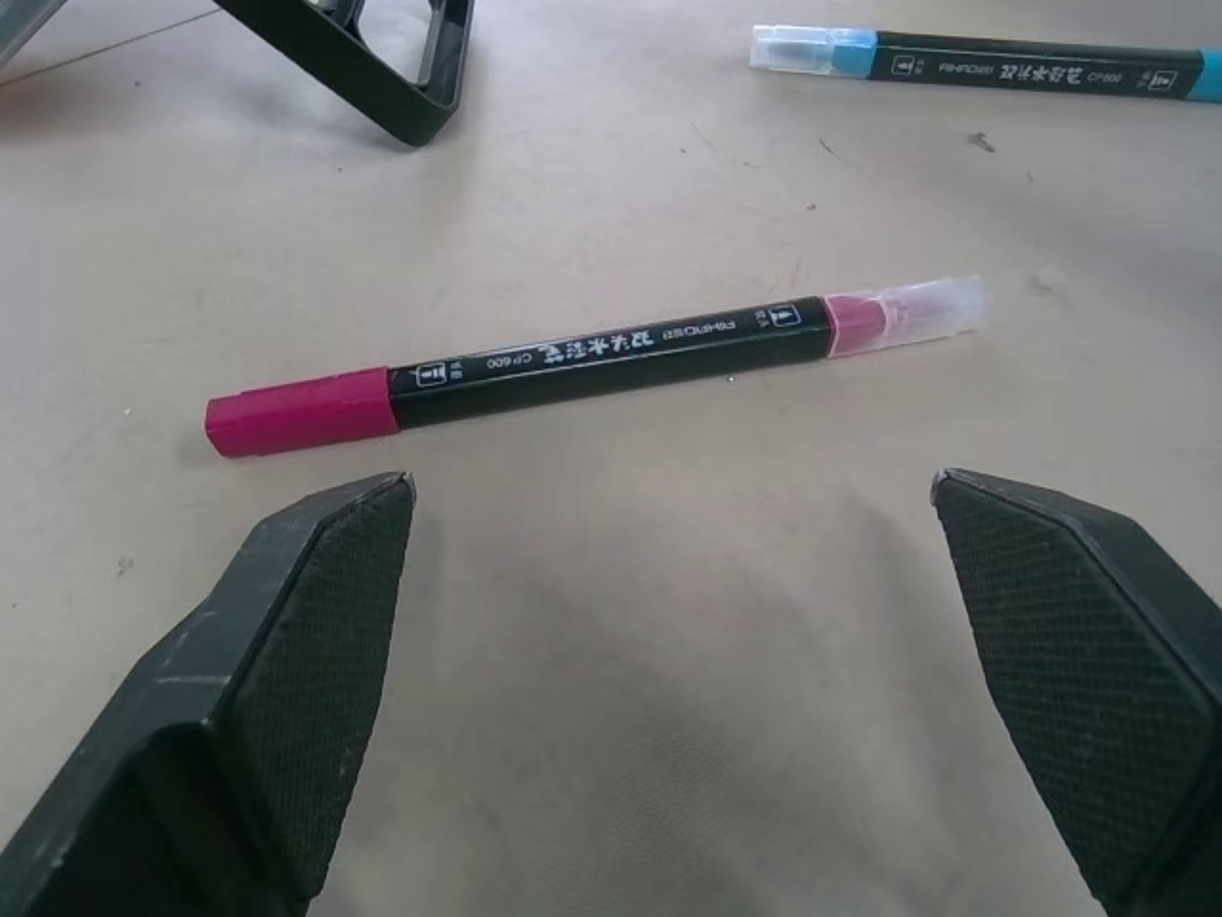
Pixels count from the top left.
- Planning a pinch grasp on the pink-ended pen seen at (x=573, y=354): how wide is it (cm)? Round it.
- In reality, the pink-ended pen seen at (x=573, y=354) is 1 cm wide.
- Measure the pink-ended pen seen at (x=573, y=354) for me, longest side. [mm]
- The span of the pink-ended pen seen at (x=573, y=354) along its longest direction is 139 mm.
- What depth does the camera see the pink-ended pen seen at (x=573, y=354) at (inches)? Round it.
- The pink-ended pen seen at (x=573, y=354) sits 5 in from the camera.
